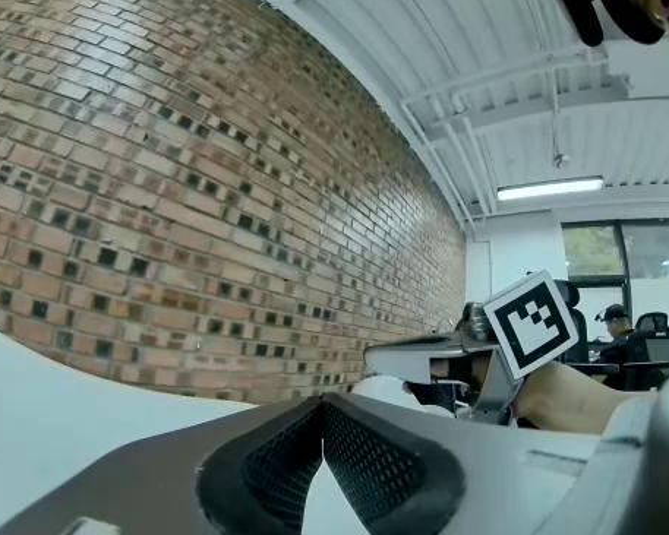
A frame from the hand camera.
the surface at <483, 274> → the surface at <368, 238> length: 2502 millimeters.
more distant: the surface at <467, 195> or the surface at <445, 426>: The surface at <467, 195>.
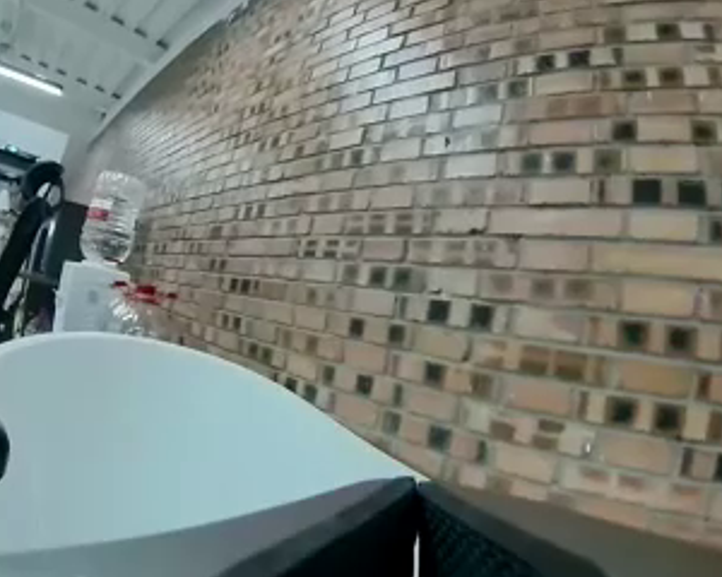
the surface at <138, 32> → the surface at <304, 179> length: 3243 millimeters.
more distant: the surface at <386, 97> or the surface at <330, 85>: The surface at <330, 85>.
